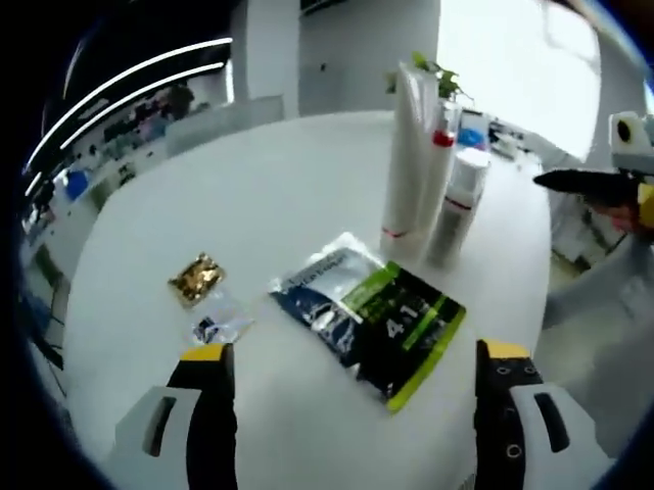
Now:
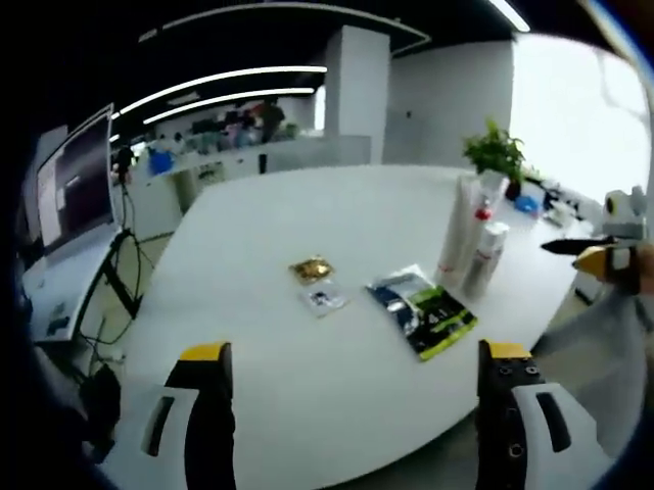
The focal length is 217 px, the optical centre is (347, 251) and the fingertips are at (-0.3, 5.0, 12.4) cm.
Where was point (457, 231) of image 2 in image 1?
[407, 169]
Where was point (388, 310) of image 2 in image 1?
[315, 331]
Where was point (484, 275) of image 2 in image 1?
[463, 235]
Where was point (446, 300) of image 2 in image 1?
[408, 286]
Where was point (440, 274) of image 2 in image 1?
[390, 242]
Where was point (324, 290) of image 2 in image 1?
[211, 314]
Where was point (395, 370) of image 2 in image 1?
[349, 433]
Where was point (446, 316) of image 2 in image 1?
[415, 318]
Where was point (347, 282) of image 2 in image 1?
[244, 290]
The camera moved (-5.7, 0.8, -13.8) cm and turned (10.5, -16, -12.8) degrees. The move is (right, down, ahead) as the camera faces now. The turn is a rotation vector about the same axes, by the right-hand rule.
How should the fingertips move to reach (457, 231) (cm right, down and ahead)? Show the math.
Match in image 1: (407, 169)
Lens distortion: too large to triangulate
Depth ≈ 28.7 cm
Right of the camera ≈ 16.0 cm
Down from the camera ≈ -3.0 cm
From the fingertips = (right, down, depth) - fingertips = (16.0, -3.0, 28.7) - (-0.3, 5.0, 12.4) = (16.3, -8.0, 16.3) cm
Would closing now pinch that exact spot? no
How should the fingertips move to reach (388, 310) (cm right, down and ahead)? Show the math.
Match in image 1: (315, 331)
Lens distortion: small
Corrected for the turn = (315, 331) rotated by (-10.5, 16, 12.8) degrees = (353, 375)
Disparity in y = 375 - 310 = 65 px
Pixels from centre = 375 - 251 = 124 px
Depth = (focal length * move down - pixels from centre * move ahead) / disparity = (217 * 0.8 - 124 * (-13.8)) / 65 = (173.6 - (-1711.2)) / 65 = 1884.8 / 65 = 29.0 cm
Right of the camera ≈ 5.7 cm
Down from the camera ≈ 8.2 cm
From the fingertips = (right, down, depth) - fingertips = (5.7, 8.2, 29.0) - (-0.3, 5.0, 12.4) = (6.0, 3.2, 16.6) cm
Would closing now pinch that exact spot? no
